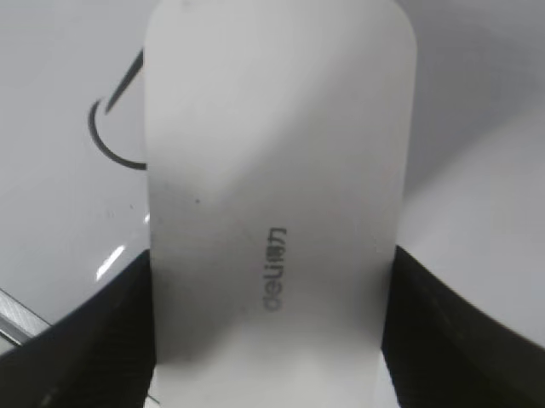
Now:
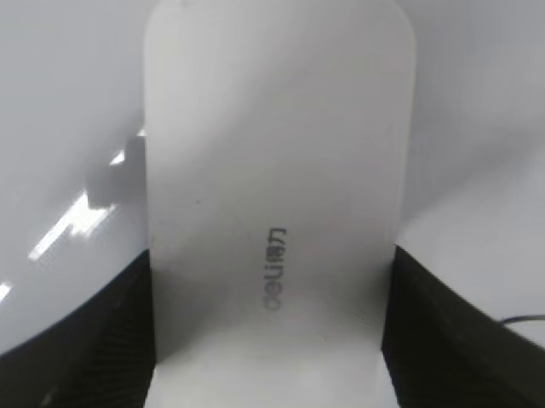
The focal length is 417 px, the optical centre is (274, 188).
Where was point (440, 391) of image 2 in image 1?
on the gripper
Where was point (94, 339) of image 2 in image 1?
on the gripper
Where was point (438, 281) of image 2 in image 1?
on the gripper
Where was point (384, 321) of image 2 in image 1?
on the gripper
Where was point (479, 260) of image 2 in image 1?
out of view
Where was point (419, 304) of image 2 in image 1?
on the gripper
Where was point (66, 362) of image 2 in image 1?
on the gripper
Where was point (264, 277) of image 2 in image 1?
moved
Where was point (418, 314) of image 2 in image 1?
on the gripper
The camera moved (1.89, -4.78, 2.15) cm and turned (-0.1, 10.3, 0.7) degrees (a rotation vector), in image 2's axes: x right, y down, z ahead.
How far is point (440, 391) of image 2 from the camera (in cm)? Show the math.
In image 1: it moves with the camera, so can't triangulate
Estimated depth ≈ 8.1 cm
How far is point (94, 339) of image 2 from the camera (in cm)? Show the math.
In image 1: it moves with the camera, so can't triangulate
Estimated depth ≈ 7.4 cm
